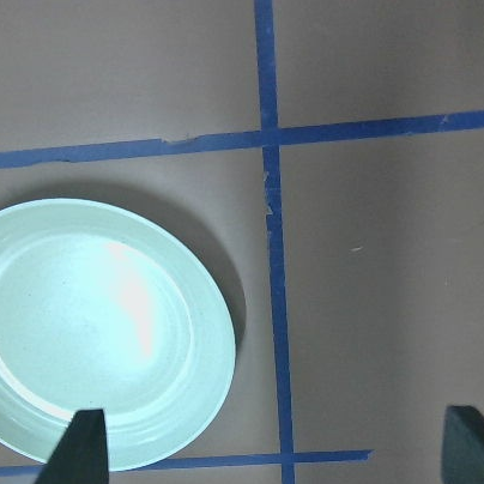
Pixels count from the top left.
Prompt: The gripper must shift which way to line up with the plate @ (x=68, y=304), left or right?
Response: Left

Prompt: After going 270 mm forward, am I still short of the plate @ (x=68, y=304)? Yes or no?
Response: No

